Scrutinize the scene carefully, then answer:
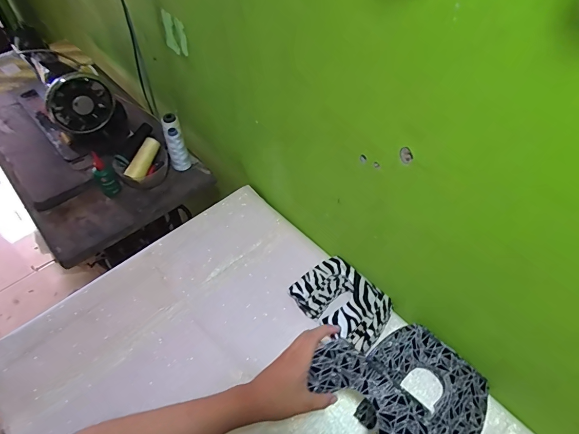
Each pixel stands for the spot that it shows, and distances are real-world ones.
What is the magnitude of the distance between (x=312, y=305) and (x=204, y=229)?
30.0cm

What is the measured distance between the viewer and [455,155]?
413mm

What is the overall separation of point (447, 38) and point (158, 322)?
0.637 m

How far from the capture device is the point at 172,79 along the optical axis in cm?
94.3

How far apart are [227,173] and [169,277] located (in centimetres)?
31.6

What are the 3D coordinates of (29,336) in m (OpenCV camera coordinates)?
(-0.472, 0.217, 0.660)

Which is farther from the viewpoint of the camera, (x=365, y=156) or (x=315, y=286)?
(x=315, y=286)

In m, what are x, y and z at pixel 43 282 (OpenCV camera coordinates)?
(-1.070, 0.285, 1.583)

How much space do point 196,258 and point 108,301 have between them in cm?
18.5

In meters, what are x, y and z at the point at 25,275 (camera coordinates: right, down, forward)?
(-1.156, 0.258, 1.593)

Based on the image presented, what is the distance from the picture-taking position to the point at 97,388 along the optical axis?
60.7cm

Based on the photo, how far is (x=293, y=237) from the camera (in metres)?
0.809

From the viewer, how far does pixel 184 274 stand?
29.03 inches

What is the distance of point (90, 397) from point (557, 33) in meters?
0.763

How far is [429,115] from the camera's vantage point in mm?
412

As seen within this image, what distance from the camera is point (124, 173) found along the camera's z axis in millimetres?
853

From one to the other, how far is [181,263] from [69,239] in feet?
0.913

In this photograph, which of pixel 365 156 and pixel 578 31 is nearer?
pixel 578 31

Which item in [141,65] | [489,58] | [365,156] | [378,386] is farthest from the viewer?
[141,65]

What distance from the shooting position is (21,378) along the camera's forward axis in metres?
0.616

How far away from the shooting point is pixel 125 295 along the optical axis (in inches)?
28.13

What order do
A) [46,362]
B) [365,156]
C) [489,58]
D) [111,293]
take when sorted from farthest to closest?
[111,293]
[46,362]
[365,156]
[489,58]

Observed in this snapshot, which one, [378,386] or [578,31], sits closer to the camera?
[578,31]
